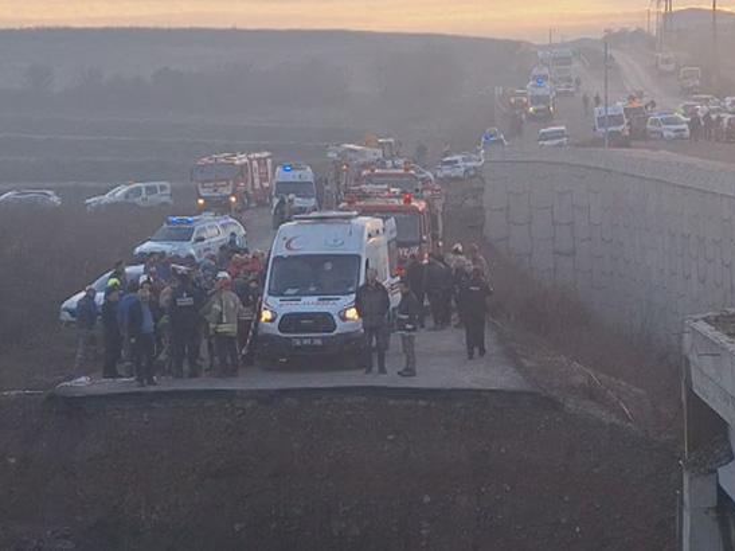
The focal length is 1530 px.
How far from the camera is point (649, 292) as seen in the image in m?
32.5

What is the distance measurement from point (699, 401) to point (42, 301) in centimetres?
2004

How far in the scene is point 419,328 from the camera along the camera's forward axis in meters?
26.5

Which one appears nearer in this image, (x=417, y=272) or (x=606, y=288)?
(x=417, y=272)

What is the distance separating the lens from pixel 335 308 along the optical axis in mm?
22959

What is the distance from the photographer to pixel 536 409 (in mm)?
20134

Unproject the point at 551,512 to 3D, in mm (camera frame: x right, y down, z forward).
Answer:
(2225, 2866, 18493)

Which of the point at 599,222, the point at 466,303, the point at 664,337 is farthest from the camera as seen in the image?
the point at 599,222

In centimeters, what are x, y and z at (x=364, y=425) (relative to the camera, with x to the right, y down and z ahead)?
(-4, 197, 2019)

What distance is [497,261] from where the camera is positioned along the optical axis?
4118 centimetres

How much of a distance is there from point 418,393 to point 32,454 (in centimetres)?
522

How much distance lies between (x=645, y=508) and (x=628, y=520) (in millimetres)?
268

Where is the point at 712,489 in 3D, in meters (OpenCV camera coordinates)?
(3.56, 2.21, 15.76)

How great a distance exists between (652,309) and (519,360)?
961 centimetres

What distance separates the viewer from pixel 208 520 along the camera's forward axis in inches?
758

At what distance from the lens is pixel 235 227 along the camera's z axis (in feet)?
137

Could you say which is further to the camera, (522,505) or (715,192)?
(715,192)

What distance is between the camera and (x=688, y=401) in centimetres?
1626

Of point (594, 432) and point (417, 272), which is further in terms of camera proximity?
point (417, 272)

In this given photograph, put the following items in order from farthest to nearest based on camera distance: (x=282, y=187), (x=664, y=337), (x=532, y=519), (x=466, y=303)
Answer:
(x=282, y=187), (x=664, y=337), (x=466, y=303), (x=532, y=519)

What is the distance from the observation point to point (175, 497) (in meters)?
19.6

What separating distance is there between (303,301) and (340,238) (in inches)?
57.8

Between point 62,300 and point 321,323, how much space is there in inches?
483
